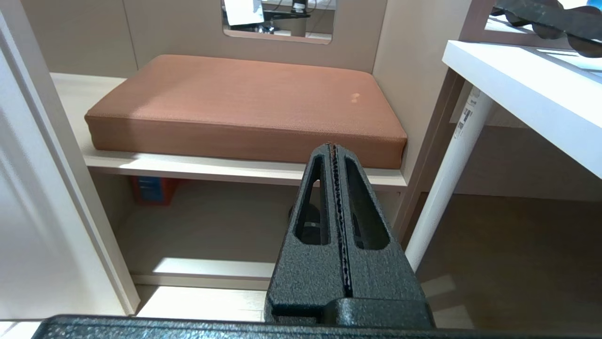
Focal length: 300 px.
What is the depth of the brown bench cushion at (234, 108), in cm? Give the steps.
Actual size ≈ 65.2 cm
Edges: (101, 100), (397, 119)
Size in pixels = sqrt((397 - 101)^2 + (119 - 100)^2) = 297 px
Distance from the camera = focal length * actual size / size in pixels = 300 * 65.2 / 297 = 65.9 cm
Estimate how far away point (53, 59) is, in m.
0.937
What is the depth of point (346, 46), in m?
0.936
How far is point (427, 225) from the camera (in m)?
0.602
